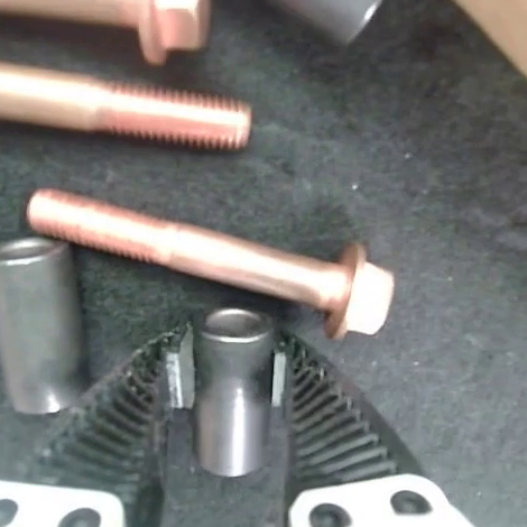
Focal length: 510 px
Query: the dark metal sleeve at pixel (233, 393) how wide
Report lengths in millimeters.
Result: 18 mm
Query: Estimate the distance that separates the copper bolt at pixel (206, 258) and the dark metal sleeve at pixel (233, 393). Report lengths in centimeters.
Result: 3.3 cm
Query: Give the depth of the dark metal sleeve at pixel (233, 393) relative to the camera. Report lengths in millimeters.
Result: 118 mm
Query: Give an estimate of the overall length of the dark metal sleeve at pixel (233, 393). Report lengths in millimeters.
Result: 43 mm
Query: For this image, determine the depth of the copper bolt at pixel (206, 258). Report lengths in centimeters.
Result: 12.5 cm
